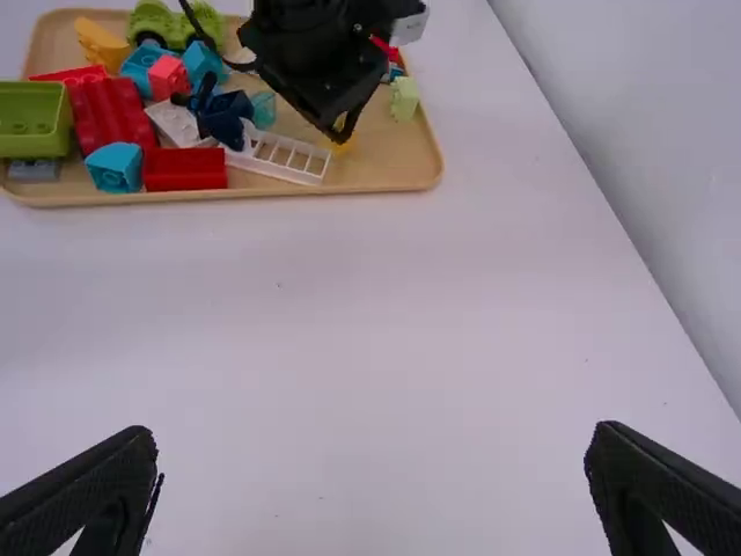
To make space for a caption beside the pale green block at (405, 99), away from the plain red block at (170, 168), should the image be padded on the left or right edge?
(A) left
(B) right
(B)
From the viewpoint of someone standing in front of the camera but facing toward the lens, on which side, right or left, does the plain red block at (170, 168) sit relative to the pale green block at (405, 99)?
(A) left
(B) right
(B)
